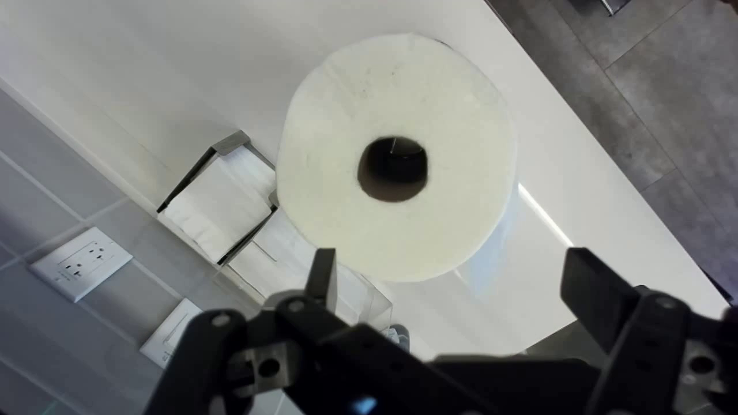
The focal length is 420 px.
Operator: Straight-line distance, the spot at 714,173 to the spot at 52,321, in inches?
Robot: 77.3 inches
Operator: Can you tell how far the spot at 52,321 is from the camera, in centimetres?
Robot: 49.8 centimetres
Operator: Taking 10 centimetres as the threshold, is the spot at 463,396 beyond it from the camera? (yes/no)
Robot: no
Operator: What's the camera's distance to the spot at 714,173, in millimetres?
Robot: 1558 millimetres
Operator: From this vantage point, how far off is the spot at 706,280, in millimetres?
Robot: 763 millimetres
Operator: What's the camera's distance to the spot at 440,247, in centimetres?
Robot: 26.7 centimetres
